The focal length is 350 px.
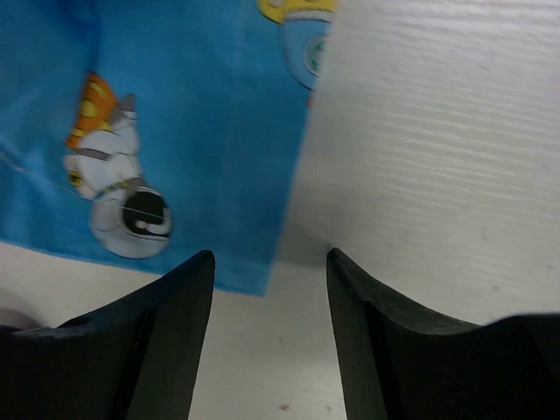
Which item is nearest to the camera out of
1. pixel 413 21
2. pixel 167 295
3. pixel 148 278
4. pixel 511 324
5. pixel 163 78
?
pixel 511 324

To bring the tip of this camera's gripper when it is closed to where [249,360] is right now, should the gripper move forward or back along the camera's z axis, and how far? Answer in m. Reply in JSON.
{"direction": "forward", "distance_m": 0.034}

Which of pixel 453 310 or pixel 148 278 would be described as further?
pixel 148 278

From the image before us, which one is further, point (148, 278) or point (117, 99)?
point (148, 278)

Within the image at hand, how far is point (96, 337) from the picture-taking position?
0.060 m

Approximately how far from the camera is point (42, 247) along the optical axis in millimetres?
182

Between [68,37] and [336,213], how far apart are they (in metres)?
0.130

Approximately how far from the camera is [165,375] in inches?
3.54

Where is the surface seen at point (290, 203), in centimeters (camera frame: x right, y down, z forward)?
(0.4, -0.4, 14.7)

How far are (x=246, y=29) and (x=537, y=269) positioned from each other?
0.147 metres

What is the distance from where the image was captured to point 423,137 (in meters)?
0.128

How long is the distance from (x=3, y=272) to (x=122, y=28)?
0.156m

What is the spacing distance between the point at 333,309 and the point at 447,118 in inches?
3.27

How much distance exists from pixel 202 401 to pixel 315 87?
0.184 metres

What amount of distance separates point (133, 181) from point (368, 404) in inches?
5.17

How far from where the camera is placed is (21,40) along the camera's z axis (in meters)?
0.143

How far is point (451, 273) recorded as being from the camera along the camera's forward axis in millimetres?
145

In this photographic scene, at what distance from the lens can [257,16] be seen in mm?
124

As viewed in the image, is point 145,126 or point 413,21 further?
point 145,126

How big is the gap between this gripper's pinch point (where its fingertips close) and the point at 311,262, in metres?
0.020

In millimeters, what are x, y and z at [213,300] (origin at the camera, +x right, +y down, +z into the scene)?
(-34, 44, 173)

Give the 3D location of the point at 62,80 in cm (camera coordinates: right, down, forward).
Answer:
(-9.3, -5.6, 14.5)

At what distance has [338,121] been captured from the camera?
0.132 m

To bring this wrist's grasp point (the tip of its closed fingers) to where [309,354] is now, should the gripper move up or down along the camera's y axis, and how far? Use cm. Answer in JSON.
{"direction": "down", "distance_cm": 5.3}

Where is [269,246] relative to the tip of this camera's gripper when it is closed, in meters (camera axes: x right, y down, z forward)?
(0.000, -0.004, 0.008)

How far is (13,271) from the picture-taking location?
0.633ft

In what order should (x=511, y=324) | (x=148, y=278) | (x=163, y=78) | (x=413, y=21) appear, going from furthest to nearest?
(x=148, y=278), (x=163, y=78), (x=413, y=21), (x=511, y=324)
